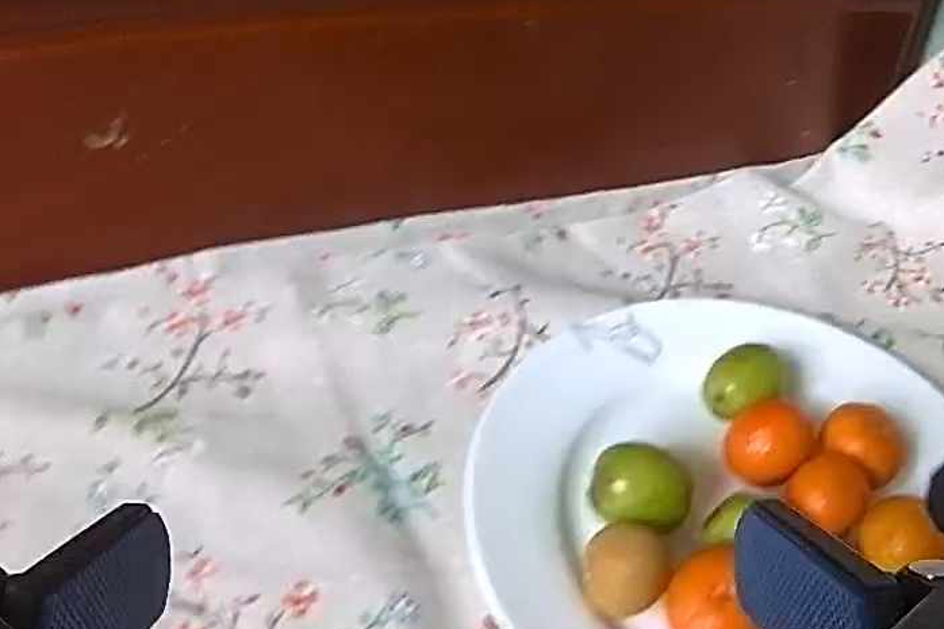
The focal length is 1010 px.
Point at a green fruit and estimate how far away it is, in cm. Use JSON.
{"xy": [637, 483], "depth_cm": 29.7}
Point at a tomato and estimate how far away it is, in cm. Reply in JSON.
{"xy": [705, 612], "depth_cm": 26.7}
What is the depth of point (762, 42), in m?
0.418
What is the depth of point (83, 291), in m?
0.362
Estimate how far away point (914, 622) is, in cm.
8.4
